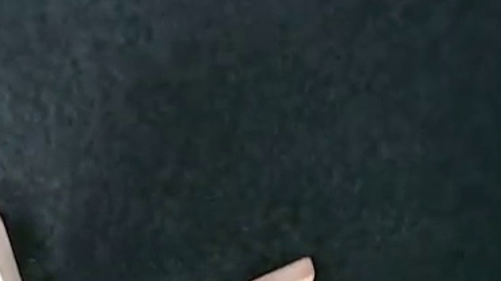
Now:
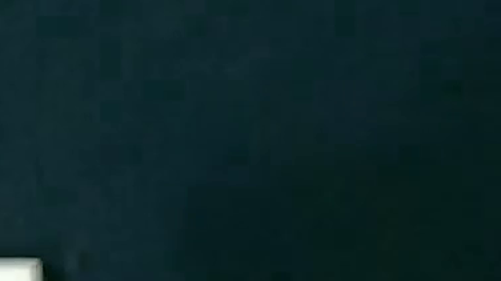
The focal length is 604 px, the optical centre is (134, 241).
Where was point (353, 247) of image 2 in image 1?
[412, 94]
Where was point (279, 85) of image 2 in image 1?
out of view
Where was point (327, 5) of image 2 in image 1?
out of view
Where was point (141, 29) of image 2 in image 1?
out of view
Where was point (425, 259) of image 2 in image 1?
out of view
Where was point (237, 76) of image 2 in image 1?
out of view
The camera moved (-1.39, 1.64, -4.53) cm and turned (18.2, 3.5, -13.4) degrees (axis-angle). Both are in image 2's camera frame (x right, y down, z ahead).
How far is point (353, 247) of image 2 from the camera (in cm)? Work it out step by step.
Match in image 1: (412, 94)
Lens distortion: small
Without the rotation = (412, 94) rotated by (-18.2, -3.5, 13.4) degrees = (370, 350)
Disparity in y = 350 - 247 = 103 px
Pixels from centre = 350 - 241 = 109 px
Depth = (focal length * move down - pixels from centre * move ahead) / disparity = (604 * 1.64 - 109 * (-4.53)) / 103 = (990.56 - (-493.77)) / 103 = 1484.33 / 103 = 14.4 cm
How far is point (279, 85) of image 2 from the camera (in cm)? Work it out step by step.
Match in image 1: out of view, so can't triangulate
Estimated depth ~ 13.9 cm
